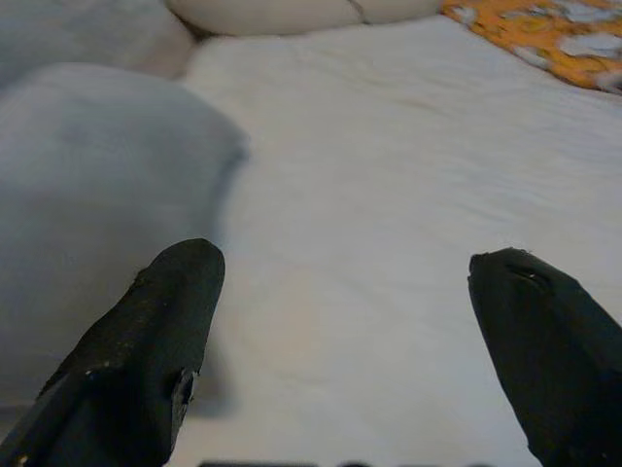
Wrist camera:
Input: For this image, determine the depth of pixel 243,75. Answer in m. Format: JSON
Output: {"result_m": 0.815}
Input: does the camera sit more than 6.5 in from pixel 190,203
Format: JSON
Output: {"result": true}
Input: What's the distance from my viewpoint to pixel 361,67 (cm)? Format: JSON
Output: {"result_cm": 81.4}
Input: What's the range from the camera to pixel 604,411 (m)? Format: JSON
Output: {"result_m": 0.059}
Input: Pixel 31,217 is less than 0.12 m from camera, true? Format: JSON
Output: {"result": false}
